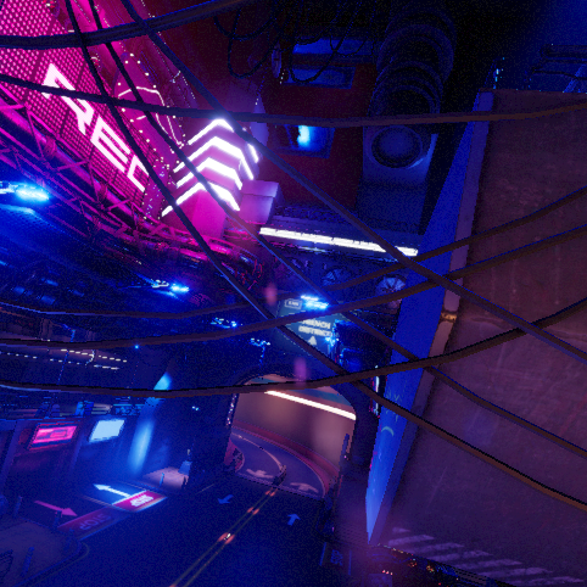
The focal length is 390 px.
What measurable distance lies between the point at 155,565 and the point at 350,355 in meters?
15.5

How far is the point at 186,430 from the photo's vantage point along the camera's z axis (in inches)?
1399

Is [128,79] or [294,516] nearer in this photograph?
[128,79]

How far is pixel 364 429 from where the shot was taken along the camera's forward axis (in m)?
33.8

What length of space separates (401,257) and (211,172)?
1710 inches

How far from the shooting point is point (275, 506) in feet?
103

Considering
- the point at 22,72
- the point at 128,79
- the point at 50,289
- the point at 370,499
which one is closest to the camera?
the point at 128,79

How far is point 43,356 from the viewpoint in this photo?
91.4 ft

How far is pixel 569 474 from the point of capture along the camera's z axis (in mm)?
4707

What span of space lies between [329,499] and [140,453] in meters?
16.7

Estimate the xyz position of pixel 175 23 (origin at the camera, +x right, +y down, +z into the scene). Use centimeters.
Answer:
(-76, -171, 264)

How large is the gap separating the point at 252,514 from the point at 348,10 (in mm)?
71261

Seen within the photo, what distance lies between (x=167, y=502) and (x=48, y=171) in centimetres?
2326

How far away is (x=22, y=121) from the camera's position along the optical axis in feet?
72.0

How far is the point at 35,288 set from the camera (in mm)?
14939

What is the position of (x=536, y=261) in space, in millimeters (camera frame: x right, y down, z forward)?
(2512, -311, 4158)

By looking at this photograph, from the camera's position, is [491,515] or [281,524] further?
[281,524]

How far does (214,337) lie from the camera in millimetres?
1633

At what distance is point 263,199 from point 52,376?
88.4 feet

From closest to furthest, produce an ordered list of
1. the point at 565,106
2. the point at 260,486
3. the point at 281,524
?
the point at 565,106, the point at 281,524, the point at 260,486

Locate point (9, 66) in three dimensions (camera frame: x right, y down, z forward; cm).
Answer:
(-1565, -1232, 2219)

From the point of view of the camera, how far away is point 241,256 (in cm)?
3690

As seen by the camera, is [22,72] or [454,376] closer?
[454,376]
